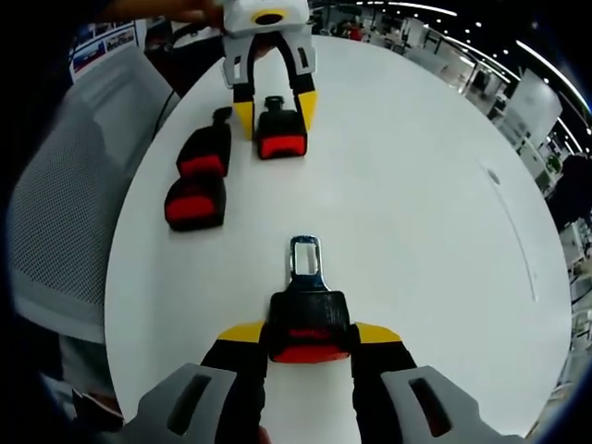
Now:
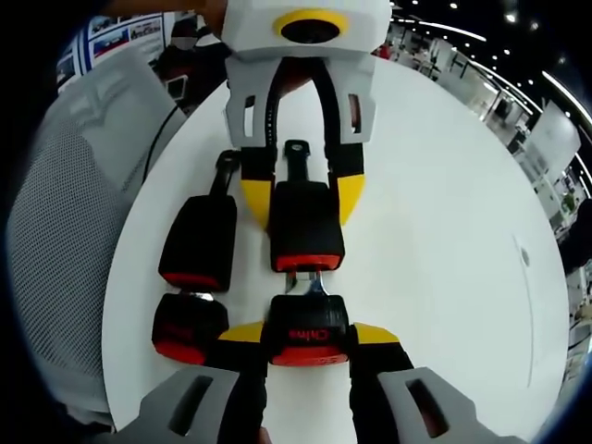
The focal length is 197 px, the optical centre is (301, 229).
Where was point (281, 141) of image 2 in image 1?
[263, 96]
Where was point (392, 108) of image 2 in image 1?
[352, 74]
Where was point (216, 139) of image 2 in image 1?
[208, 106]
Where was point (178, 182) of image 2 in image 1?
[183, 133]
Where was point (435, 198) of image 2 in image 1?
[387, 124]
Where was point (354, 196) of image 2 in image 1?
[311, 111]
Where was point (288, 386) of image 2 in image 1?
[276, 240]
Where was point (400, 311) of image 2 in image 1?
[363, 184]
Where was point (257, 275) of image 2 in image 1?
[248, 167]
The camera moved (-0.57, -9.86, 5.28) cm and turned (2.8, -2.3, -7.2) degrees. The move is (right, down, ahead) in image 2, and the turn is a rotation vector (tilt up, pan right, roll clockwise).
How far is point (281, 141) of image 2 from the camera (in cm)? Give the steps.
Same point in image 1: (263, 96)
Lens distortion: too large to triangulate
Depth by eye ~ 23.5 cm
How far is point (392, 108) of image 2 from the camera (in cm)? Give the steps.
Same point in image 1: (352, 74)
Lens distortion: too large to triangulate
Depth by eye ~ 35.0 cm
